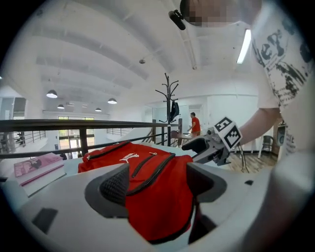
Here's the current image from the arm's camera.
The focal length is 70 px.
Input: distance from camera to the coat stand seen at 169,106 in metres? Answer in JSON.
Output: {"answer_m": 1.09}
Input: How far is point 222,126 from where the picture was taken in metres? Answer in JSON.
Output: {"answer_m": 0.20}
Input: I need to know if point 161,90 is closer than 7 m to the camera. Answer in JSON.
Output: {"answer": true}
